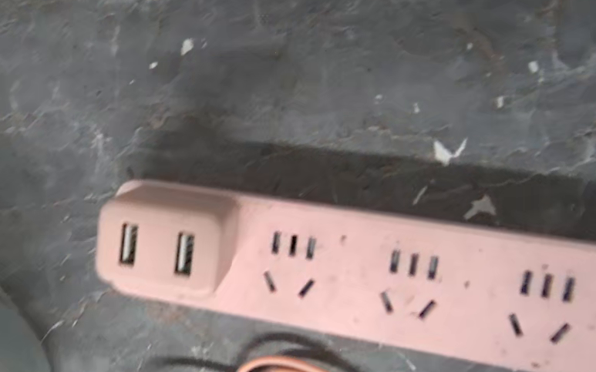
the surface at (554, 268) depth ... 8.0 inches
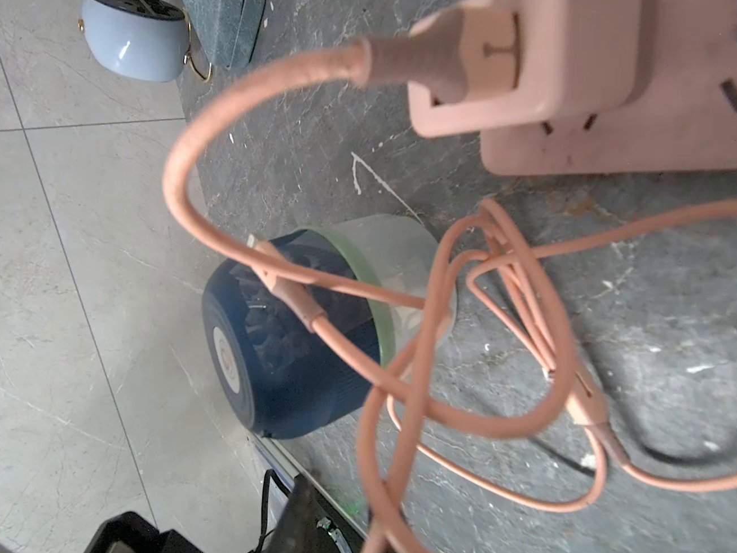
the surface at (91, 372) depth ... 20.2 inches
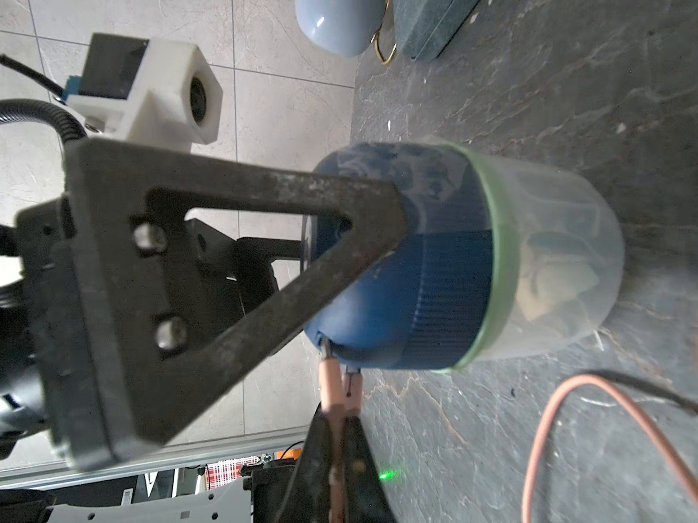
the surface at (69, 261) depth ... 2.5 inches
